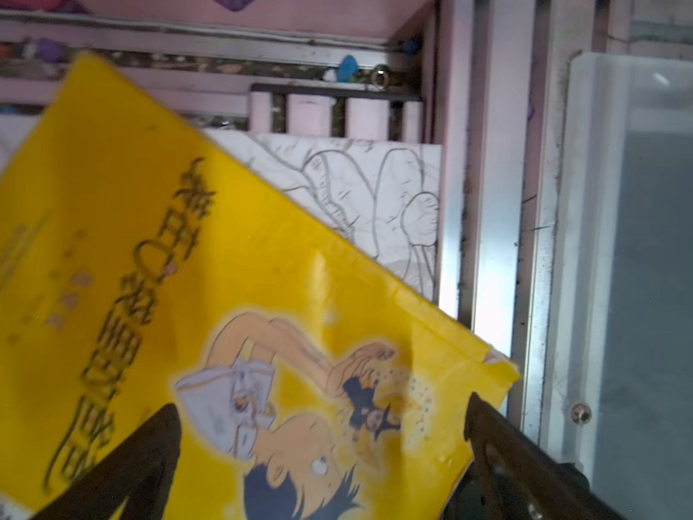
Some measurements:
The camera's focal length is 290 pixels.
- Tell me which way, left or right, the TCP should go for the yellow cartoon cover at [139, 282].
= left
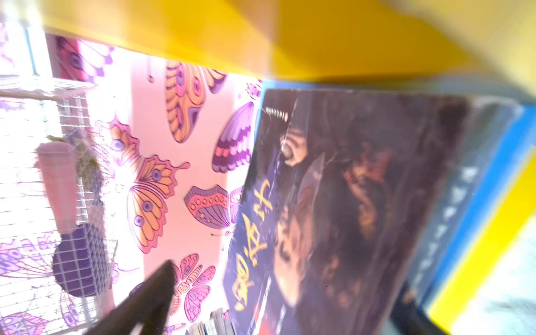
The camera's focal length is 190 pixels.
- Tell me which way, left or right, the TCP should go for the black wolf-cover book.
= right
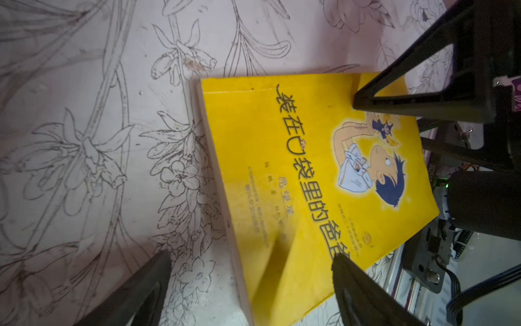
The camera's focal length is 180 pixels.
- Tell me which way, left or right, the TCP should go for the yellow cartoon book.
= right
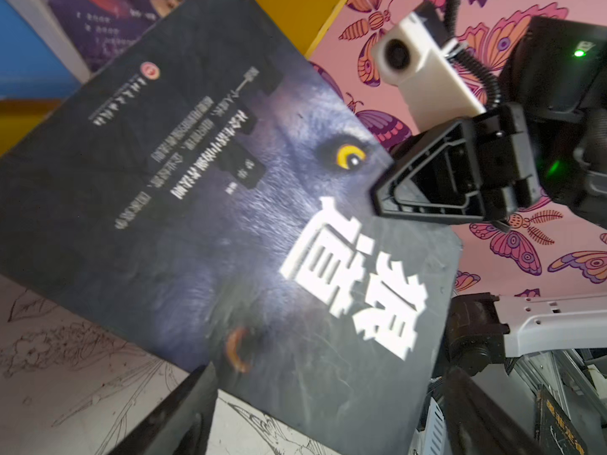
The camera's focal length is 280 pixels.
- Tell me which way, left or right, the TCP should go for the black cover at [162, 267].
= left
